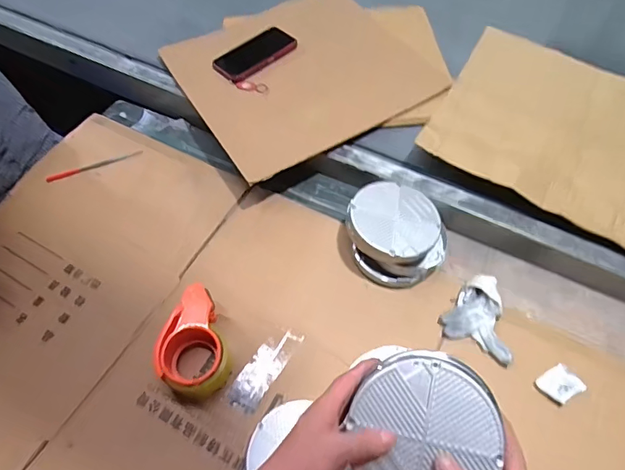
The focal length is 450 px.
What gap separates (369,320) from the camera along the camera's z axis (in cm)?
68.4

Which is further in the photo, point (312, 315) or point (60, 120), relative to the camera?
point (60, 120)

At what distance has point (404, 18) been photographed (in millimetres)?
936

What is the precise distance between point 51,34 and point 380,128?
2.359 ft

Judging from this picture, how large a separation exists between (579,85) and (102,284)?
885 mm

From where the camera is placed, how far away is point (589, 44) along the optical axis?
0.906m

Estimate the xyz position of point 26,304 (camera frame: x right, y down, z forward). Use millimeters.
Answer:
(-432, 105, 682)

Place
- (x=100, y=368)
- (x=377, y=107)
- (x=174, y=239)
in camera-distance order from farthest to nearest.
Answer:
(x=377, y=107)
(x=174, y=239)
(x=100, y=368)

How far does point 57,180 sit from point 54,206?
0.188ft

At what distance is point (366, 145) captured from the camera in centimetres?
78.5

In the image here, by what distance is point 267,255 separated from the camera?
0.727 m

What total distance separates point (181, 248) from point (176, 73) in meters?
0.339

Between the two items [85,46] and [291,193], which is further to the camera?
[85,46]

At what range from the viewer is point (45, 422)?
1.930 feet

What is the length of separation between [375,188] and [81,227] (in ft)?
1.629

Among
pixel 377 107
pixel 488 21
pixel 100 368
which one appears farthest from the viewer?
pixel 488 21

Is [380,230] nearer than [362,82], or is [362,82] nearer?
[380,230]

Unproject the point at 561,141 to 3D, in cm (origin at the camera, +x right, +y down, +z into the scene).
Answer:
(41.5, -15.5, 75.5)

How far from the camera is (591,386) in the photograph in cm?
62.9

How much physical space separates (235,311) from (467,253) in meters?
0.381

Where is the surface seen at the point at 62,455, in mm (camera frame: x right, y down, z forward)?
(-315, 277, 569)

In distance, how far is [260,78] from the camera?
0.861 meters

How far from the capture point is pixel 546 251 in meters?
0.680
